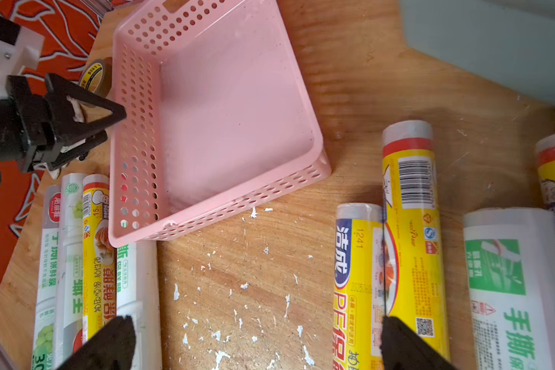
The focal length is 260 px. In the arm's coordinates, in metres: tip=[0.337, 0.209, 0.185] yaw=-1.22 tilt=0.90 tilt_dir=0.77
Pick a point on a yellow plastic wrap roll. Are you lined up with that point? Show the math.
Yellow plastic wrap roll: pixel (359, 299)
Where the gripper would land if lowered vertically: (340, 307)
Gap right in the picture ≈ 0.016 m
Gap up in the picture ≈ 0.006 m
Picture right, in the arm's axes = (cos(yaw), sin(yaw)) = (cos(-1.22), sin(-1.22)) = (0.344, -0.939)
Picture up, in the arm's axes = (-sin(yaw), cos(yaw)) = (0.939, 0.344)
Move = gap right × picture right + gap up × picture up = 0.016 × (0.344, -0.939) + 0.006 × (0.939, 0.344) = (0.011, -0.013) m
Target = tip + move = (0.337, 0.209) + (0.011, -0.013) = (0.348, 0.196) m
Distance to move = √(0.011² + (-0.013)²) = 0.017 m
Lined up (within 0.02 m)? 0.017 < 0.02, so yes
